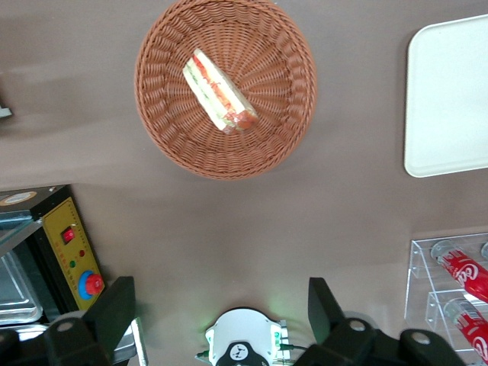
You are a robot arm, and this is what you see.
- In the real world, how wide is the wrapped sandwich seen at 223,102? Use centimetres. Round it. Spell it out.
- six centimetres
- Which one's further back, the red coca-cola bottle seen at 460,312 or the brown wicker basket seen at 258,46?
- the red coca-cola bottle
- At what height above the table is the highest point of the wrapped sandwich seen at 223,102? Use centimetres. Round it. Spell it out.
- thirteen centimetres
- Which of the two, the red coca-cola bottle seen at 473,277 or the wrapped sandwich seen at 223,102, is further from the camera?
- the red coca-cola bottle
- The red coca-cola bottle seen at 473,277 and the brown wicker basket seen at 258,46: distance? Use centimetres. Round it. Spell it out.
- fifty-seven centimetres
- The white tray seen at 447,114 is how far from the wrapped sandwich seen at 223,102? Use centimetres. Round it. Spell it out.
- forty-one centimetres
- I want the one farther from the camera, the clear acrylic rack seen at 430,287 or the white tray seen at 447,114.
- the clear acrylic rack
